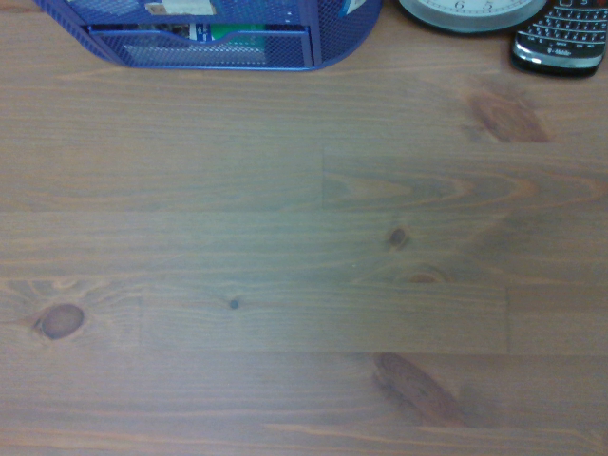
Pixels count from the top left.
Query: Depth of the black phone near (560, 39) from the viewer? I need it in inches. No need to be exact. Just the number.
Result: 18
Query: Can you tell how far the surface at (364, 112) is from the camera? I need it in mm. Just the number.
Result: 465
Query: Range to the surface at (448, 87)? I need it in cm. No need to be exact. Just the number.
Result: 46
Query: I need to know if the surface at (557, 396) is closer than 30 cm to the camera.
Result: no
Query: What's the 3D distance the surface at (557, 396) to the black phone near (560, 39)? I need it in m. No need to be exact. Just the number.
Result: 0.27
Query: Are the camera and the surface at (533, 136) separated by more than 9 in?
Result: yes
